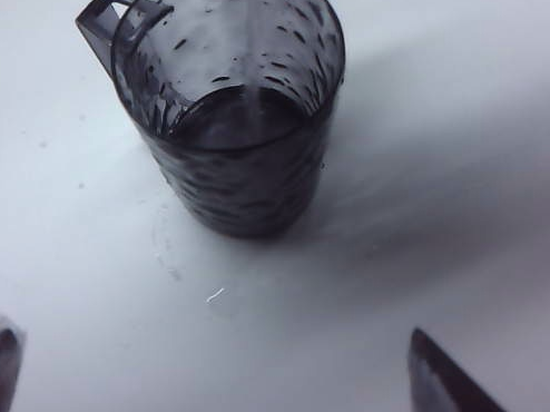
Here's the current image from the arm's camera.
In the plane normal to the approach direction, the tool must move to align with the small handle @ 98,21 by 5.1 centimetres to the left and 2.8 centimetres up.
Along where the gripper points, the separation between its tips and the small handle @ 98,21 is 12.3 centimetres.
